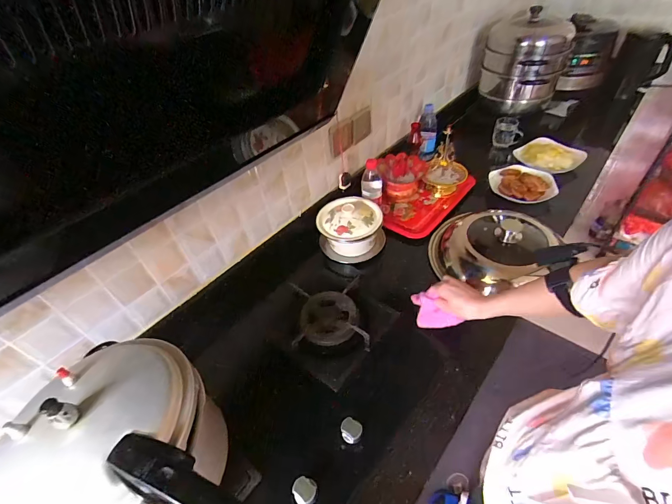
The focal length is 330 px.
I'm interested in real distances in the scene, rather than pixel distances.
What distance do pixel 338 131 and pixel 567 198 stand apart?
1.49 meters

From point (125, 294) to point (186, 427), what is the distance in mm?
360

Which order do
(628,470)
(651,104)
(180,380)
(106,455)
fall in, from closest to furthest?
(628,470) → (106,455) → (180,380) → (651,104)

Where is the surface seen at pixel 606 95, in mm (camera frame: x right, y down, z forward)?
(1169, -675, 1445)

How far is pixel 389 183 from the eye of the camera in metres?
1.08

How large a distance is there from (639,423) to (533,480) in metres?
0.13

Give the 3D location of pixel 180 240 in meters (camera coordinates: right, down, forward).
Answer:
(-0.322, -0.023, 0.694)

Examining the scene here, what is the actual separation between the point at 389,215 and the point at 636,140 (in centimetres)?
153.7

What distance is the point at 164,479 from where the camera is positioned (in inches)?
13.88

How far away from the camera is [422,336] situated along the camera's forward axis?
757mm

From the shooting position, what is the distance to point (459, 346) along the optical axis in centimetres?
72.6

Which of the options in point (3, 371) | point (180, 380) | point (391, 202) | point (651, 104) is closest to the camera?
point (180, 380)

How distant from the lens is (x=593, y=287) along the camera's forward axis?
0.37m

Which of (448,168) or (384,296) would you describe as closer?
(384,296)

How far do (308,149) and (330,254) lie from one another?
29.2 cm

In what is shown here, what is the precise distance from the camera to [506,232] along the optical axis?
836 millimetres

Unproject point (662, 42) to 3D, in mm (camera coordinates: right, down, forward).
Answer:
(1323, -849, 1355)

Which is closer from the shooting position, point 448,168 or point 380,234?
point 380,234

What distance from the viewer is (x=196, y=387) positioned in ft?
1.51

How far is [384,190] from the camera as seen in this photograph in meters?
1.08

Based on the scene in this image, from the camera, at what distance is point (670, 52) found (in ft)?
4.48

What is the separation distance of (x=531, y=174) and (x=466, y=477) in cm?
110.9

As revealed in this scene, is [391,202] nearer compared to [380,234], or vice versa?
[380,234]
